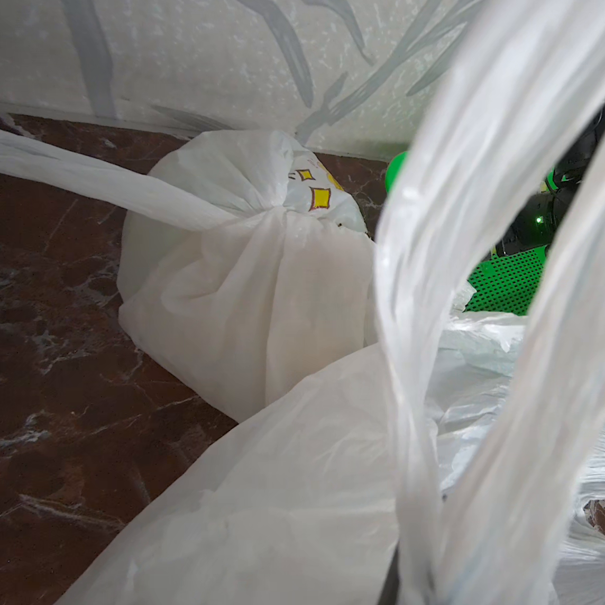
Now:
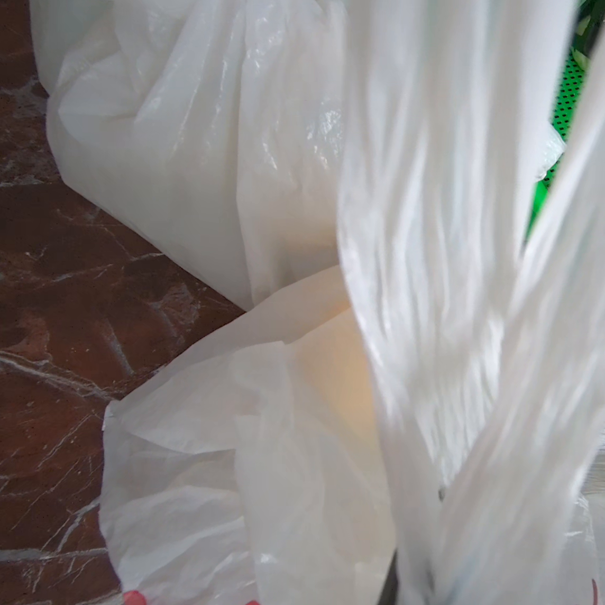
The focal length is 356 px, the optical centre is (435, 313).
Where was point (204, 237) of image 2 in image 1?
[236, 389]
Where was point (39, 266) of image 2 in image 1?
[81, 422]
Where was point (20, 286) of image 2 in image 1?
[64, 441]
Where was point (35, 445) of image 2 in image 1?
[62, 584]
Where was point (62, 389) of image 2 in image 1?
[91, 528]
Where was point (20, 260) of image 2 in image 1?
[66, 419]
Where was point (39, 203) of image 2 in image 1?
[86, 370]
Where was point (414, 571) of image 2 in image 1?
on the gripper
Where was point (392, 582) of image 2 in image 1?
on the gripper
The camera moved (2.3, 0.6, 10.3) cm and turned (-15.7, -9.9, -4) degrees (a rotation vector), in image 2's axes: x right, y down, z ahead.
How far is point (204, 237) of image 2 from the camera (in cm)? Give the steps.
Match in image 1: (236, 389)
Lens distortion: small
Without the rotation = (236, 389) rotated by (15.7, 9.9, 4) degrees = (312, 277)
Shift in x = 312 − 204 = 108 px
Pixels from centre = 312 − 435 = -123 px
Depth = (focal length × move right − pixels from centre × move ahead) / shift = (356 × 2.3 − (-123) × 10.3) / 108 = (818.8 − (-1266.9)) / 108 = 2085.7 / 108 = 19.3 cm
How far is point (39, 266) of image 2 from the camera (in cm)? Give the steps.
Match in image 1: (81, 422)
Lens distortion: small, but non-square pixels can throw off triangulation
Estimated depth ≈ 21.8 cm
